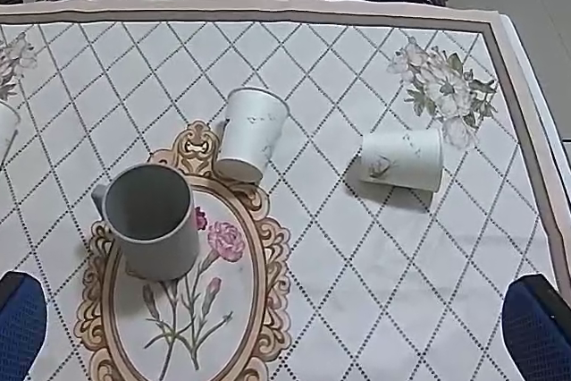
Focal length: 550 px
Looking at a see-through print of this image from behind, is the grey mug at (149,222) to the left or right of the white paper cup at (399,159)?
right
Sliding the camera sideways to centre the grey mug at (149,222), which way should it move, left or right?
left
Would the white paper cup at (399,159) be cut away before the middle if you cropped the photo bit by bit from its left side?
no
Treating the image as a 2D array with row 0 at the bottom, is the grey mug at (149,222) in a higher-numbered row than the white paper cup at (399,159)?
no
